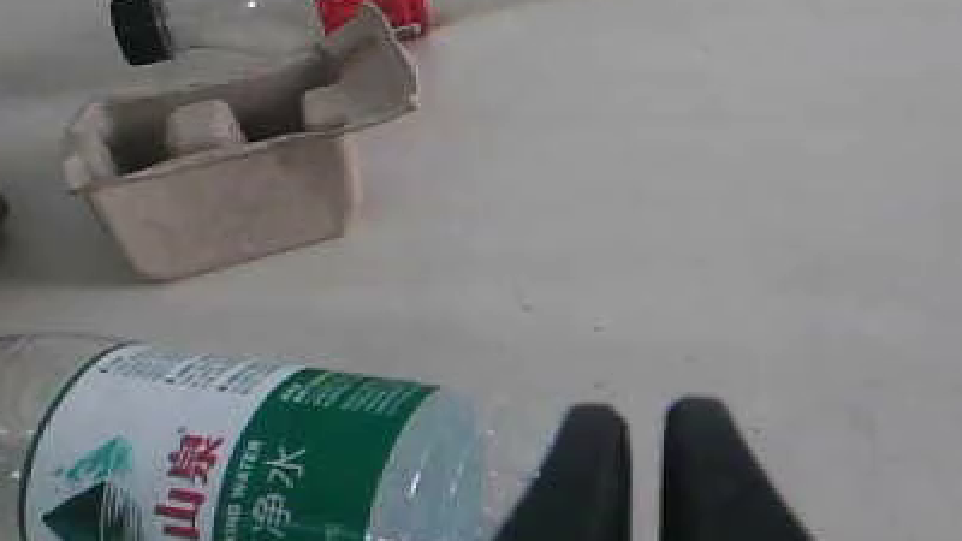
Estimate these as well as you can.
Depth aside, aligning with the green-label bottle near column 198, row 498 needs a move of 4 inches to the left and 4 inches down.
